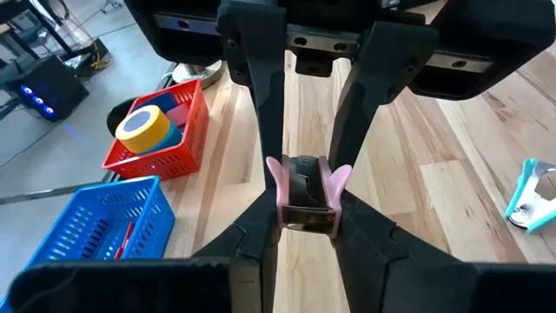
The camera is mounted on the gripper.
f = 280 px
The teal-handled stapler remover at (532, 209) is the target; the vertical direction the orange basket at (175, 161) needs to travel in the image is down.
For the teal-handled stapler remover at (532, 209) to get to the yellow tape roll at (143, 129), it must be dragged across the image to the left.
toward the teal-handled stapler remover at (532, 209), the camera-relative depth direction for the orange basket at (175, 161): closer
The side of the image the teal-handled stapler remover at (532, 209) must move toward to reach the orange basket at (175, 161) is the left.
